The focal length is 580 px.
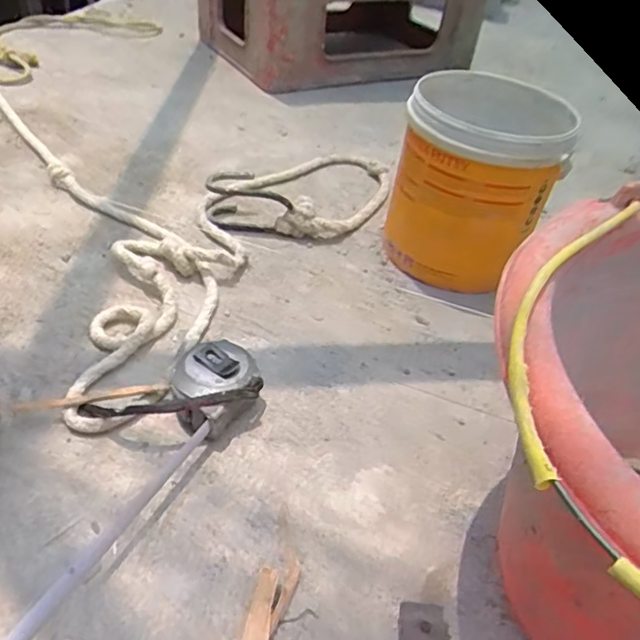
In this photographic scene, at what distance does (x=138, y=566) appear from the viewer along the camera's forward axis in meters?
0.342

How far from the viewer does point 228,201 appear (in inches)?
25.28

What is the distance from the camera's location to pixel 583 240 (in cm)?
28.4

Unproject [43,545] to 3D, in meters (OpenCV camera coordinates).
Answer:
(-0.166, 0.135, 0.345)

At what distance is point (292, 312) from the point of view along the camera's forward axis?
525mm

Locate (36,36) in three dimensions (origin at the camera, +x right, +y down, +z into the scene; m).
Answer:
(-0.506, -0.504, 1.026)

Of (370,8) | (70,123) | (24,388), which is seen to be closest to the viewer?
(24,388)

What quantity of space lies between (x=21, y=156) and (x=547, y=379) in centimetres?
68.9

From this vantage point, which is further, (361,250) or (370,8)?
(370,8)

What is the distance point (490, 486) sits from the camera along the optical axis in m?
0.411

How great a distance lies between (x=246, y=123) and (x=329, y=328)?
46.6 centimetres

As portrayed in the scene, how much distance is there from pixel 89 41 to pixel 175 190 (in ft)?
1.903

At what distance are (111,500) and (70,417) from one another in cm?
7.1

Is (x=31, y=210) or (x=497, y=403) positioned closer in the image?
(x=497, y=403)

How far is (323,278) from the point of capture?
56.9 cm

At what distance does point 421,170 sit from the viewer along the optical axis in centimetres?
52.3

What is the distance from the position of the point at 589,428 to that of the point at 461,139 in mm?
357

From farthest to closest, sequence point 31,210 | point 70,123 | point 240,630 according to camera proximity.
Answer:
point 70,123, point 31,210, point 240,630

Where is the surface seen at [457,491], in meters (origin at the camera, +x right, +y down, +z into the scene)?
(0.096, 0.120, 0.404)

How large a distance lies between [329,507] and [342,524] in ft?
0.046

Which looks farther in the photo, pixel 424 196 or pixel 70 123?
pixel 70 123

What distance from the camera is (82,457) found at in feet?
1.289

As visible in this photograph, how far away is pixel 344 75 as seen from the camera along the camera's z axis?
94.9 cm
